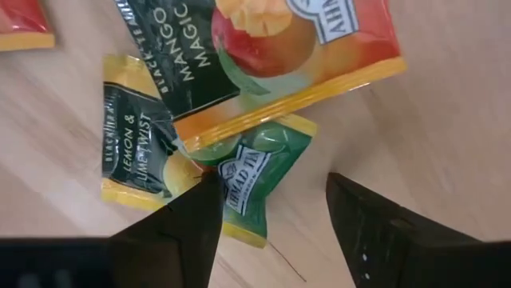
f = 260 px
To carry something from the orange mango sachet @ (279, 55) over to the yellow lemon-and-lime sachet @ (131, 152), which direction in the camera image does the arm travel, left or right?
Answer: left
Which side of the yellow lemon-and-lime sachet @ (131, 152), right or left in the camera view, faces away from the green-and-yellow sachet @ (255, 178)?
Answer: left
